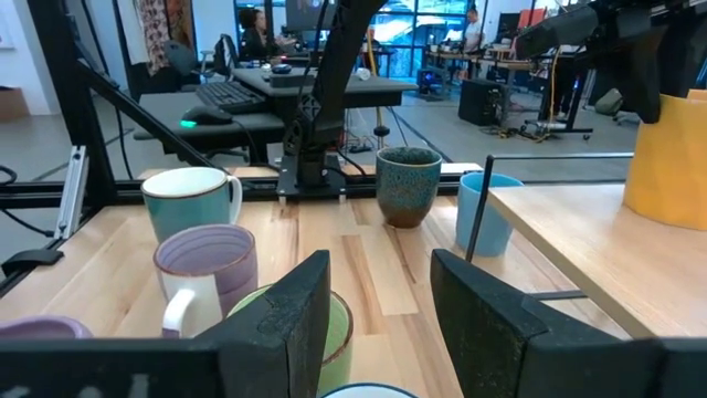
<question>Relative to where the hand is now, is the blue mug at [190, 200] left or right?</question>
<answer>left</answer>
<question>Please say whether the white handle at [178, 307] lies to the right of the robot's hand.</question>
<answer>nope</answer>
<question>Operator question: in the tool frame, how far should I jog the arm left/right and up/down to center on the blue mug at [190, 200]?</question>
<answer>18.5 centimeters to the left / 8.0 centimeters down</answer>
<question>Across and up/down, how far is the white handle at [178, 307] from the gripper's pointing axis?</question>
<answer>14.7 centimeters to the left / 12.1 centimeters down</answer>
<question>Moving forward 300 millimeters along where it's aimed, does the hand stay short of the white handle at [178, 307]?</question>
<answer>nope</answer>
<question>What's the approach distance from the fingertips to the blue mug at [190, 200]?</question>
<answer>26.8 centimeters</answer>
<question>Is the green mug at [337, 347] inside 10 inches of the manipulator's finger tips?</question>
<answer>yep</answer>
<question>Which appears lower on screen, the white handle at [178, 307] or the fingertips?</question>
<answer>the white handle at [178, 307]</answer>
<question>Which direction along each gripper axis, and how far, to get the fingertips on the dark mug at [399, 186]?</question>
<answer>5.9 centimeters to the right / 11.0 centimeters down / 40.8 centimeters forward</answer>
